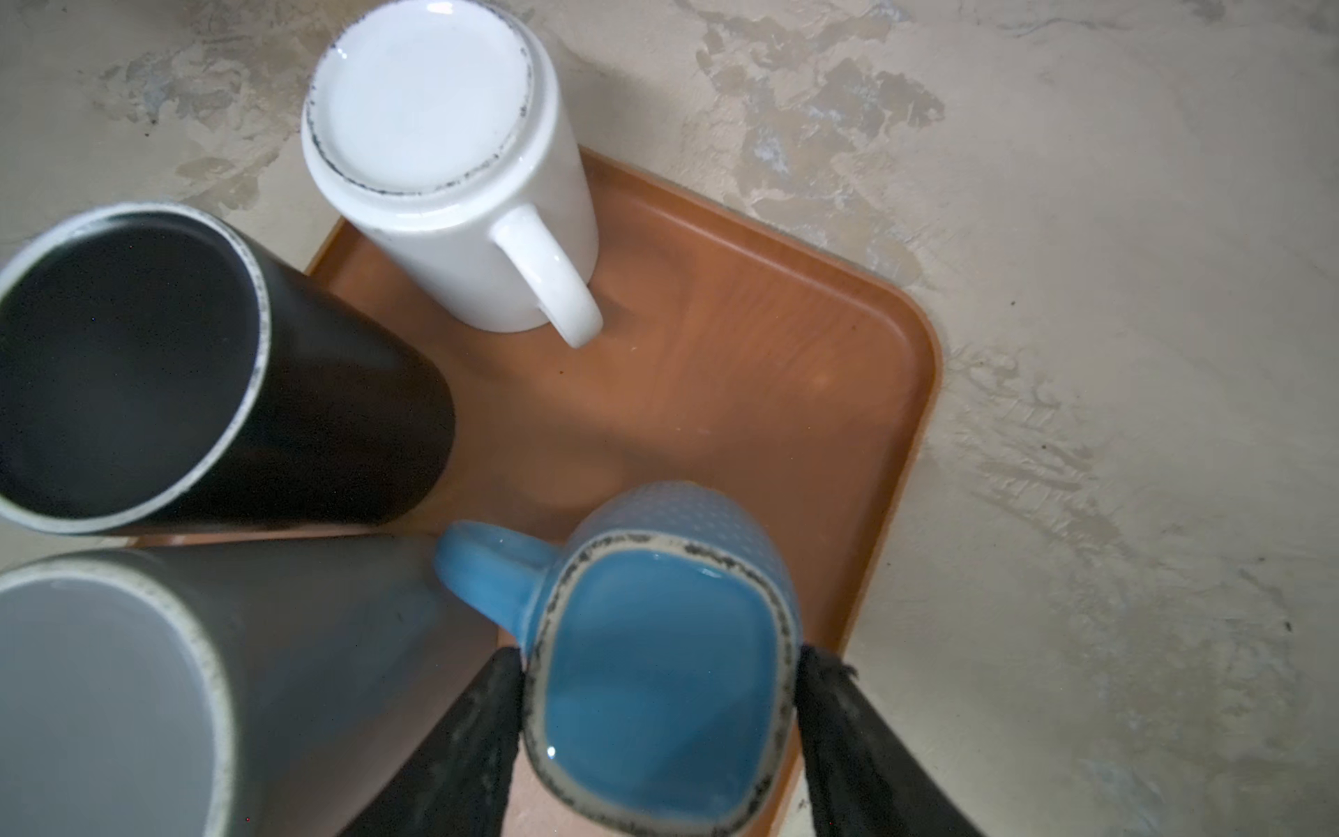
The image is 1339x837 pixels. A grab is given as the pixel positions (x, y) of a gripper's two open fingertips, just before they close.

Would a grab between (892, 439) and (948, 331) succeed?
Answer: No

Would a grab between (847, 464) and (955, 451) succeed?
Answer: No

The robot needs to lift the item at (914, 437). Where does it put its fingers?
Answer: [[858, 385], [975, 317]]

